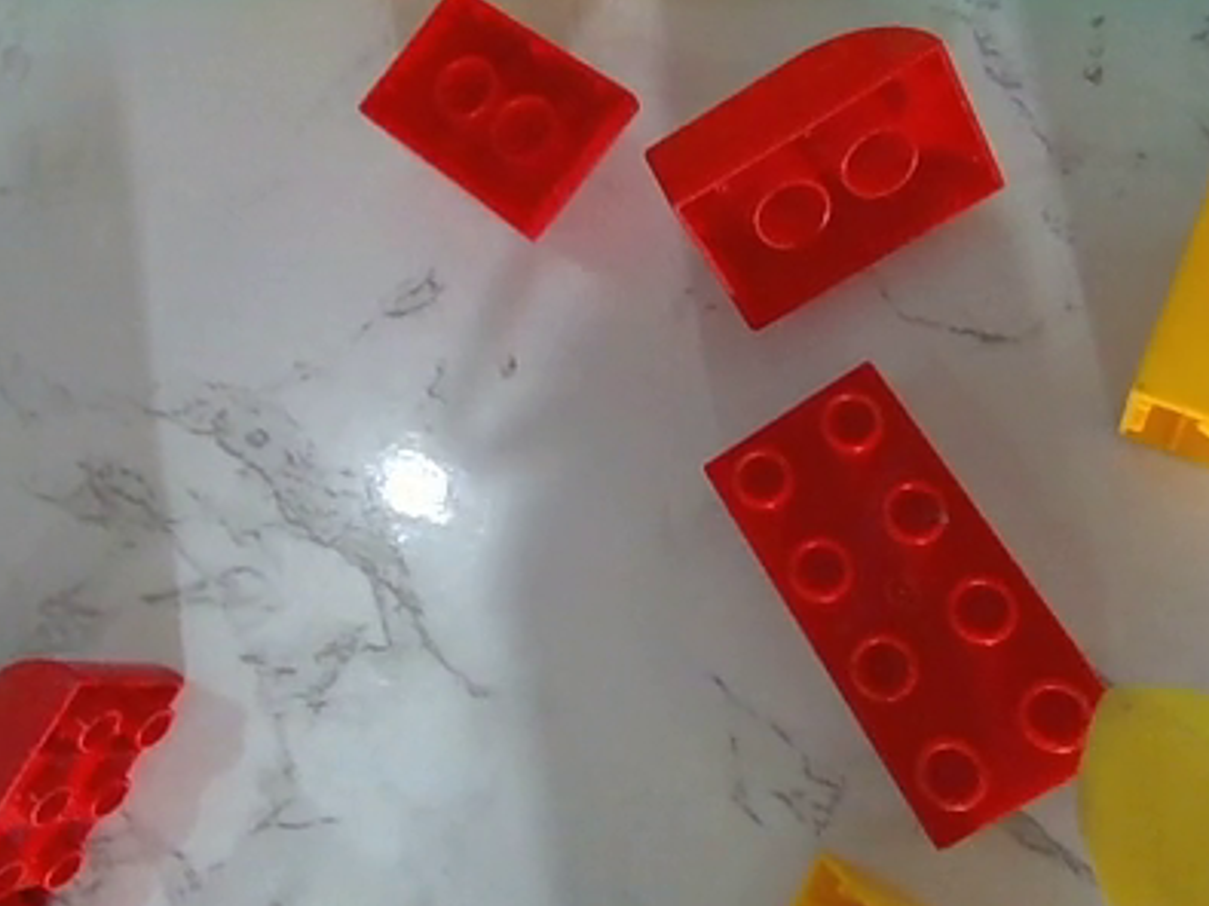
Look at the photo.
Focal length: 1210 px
In the real world, how wide is the long red lego near (904, 598)? 0.030 m wide.
In the real world, how wide is the small red lego near (494, 108)? 0.031 m wide.
What is the distance between the camera and the long red lego near (904, 598)? The depth is 0.174 m.
